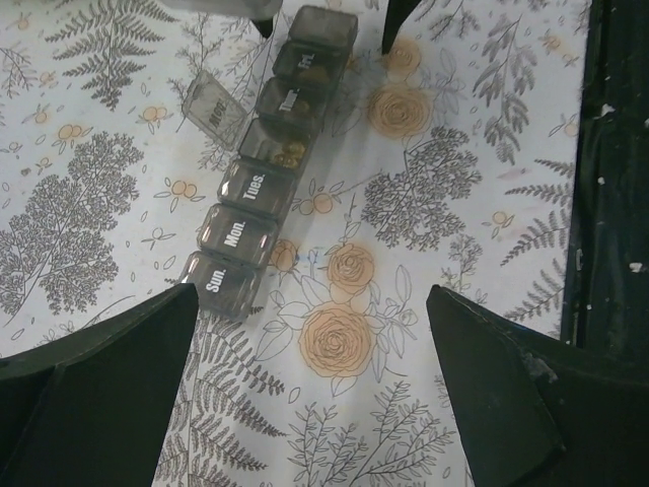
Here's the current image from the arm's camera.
Query: Find the distance between the point at (76, 73) and the camera.
Result: 11 inches
Query: Find the distance between the point at (154, 32) and the camera.
Result: 11 inches
Query: Find the distance between the point at (389, 40) and the camera.
Result: 9 inches
Query: Find the distance between the point at (525, 271) and the camera.
Result: 9 inches
Query: Find the distance between the point at (117, 152) and the camera.
Result: 10 inches
Query: Find the distance between the point at (68, 171) and the camera.
Result: 10 inches
Query: The point at (25, 261) is how far from the camera?
Result: 10 inches
Query: The point at (389, 40) and the point at (117, 152): distance?
Result: 7 inches
